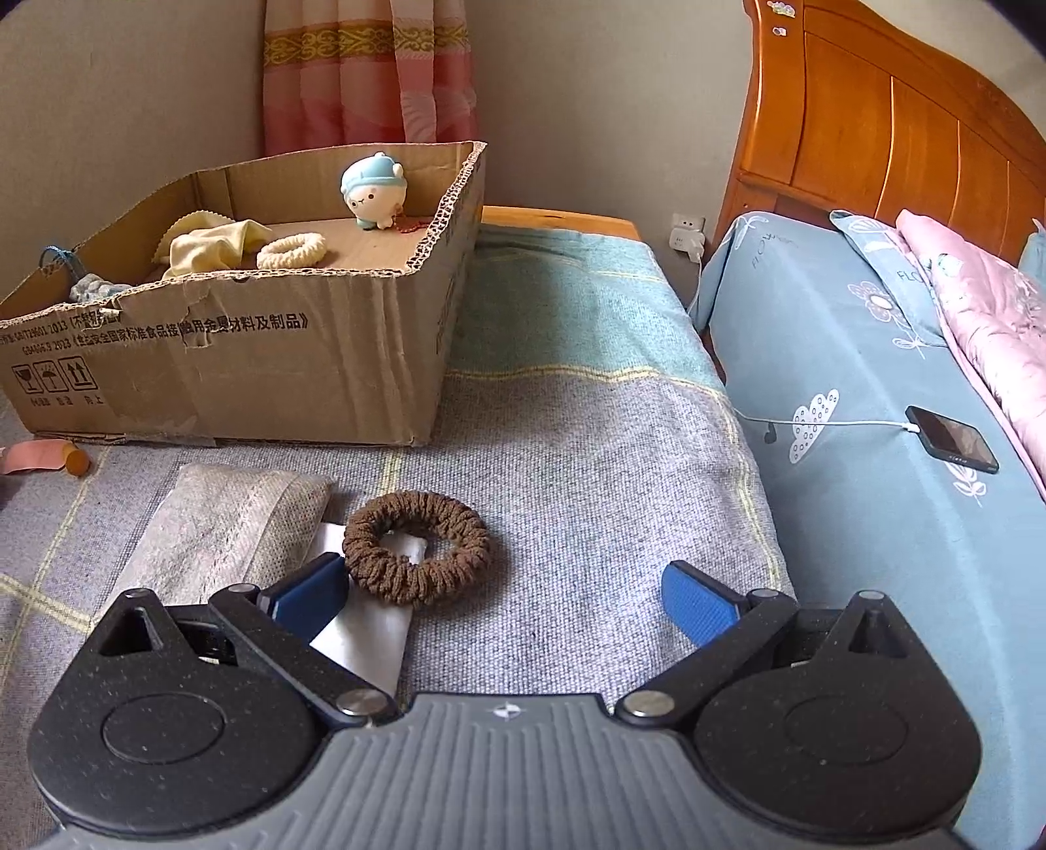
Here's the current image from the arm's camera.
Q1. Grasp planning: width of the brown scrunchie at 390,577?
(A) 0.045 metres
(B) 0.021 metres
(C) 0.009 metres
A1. A

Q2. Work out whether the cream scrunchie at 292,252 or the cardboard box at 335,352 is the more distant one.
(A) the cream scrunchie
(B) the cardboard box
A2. A

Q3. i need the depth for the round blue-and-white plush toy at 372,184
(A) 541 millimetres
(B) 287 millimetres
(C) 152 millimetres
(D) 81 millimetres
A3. B

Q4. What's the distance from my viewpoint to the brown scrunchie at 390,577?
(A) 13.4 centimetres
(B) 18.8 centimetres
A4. A

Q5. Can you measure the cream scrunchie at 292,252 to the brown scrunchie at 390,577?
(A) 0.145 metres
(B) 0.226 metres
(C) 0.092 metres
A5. B

